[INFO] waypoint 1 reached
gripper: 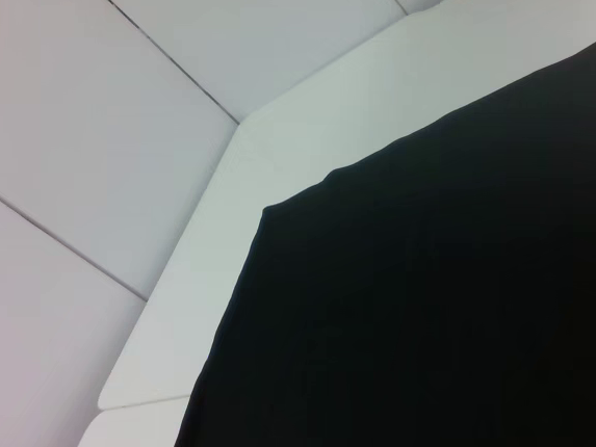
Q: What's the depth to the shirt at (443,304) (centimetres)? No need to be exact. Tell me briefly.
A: Approximately 48 centimetres.
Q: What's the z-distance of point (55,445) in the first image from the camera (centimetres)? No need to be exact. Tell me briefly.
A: Roughly 84 centimetres.
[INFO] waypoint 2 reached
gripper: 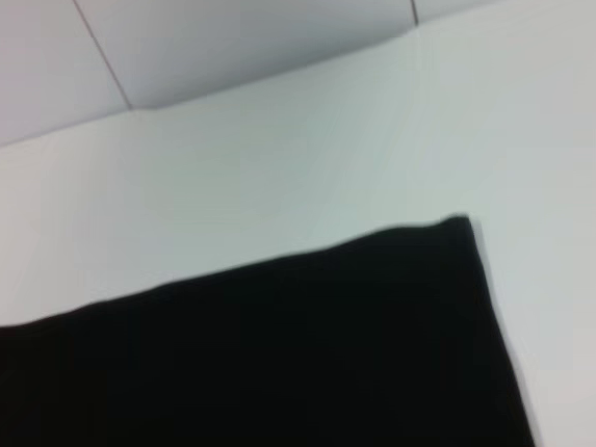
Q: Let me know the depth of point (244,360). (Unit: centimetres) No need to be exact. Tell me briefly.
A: Roughly 41 centimetres from the viewpoint.
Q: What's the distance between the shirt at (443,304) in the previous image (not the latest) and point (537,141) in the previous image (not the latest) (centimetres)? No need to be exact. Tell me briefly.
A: Somewhere around 16 centimetres.
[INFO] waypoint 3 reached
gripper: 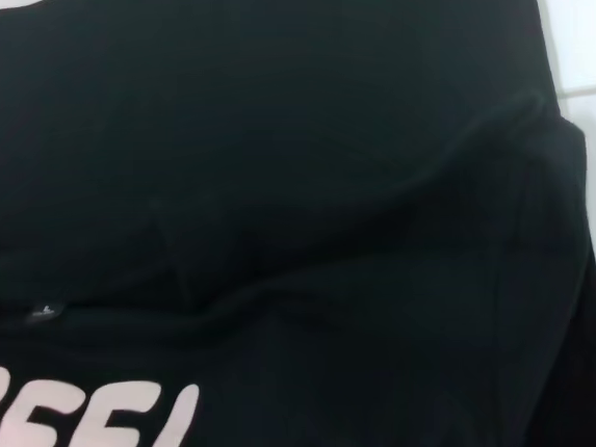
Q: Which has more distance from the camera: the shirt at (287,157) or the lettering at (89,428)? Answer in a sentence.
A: It's the shirt.
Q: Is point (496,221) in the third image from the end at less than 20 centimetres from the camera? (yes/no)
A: no
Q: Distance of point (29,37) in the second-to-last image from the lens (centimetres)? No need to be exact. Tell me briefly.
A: 81 centimetres from the camera.
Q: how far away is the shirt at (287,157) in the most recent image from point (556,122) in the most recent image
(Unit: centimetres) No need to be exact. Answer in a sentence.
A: It's about 13 centimetres.
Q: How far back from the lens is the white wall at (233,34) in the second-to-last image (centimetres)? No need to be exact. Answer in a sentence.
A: The white wall at (233,34) in the second-to-last image sits about 76 centimetres away.
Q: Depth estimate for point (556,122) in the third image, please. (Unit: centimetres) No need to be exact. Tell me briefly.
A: Approximately 26 centimetres.
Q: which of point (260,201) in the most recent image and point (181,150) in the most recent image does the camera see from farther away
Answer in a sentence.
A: Point (181,150) in the most recent image is deeper.
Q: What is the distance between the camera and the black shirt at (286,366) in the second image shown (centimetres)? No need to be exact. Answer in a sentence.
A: That's 39 centimetres.
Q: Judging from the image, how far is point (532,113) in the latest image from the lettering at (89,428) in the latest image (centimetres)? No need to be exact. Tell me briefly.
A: 22 centimetres
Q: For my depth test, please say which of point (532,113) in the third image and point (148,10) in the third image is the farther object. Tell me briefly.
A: Looks like point (148,10) in the third image.
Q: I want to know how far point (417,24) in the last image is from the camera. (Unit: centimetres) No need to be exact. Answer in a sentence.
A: Point (417,24) in the last image sits about 33 centimetres away.
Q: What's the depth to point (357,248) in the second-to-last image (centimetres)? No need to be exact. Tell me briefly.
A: 47 centimetres from the camera.
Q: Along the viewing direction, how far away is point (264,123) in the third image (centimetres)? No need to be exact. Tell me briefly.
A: 34 centimetres, roughly.
